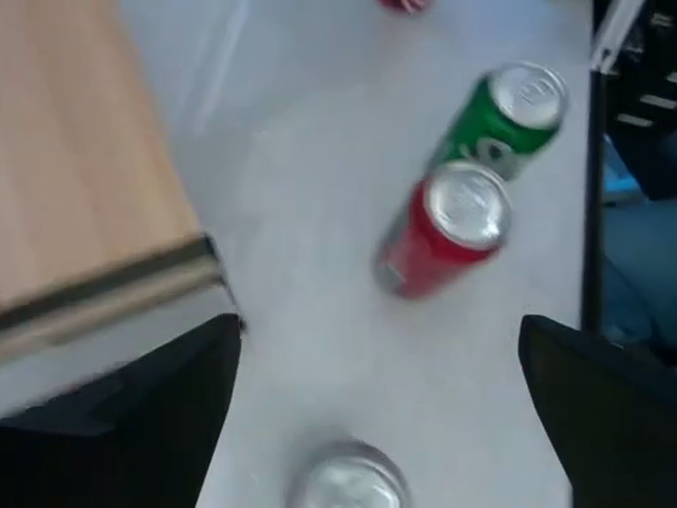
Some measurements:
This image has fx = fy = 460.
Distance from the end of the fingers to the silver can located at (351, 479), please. The fingertips are 13.7 centimetres from the silver can located at (351, 479).
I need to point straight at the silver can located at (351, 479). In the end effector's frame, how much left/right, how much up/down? In gripper coordinates, pointing the fingers straight at the silver can located at (351, 479) calls for a shift of 0.3 centimetres right and 11.7 centimetres down.
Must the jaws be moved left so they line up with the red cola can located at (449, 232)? No.
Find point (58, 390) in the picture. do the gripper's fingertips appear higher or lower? The gripper's fingertips are higher in the picture.
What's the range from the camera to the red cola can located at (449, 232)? Close to 26.2 centimetres.
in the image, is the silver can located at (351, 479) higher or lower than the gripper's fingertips In the image, the silver can located at (351, 479) appears lower than the gripper's fingertips.
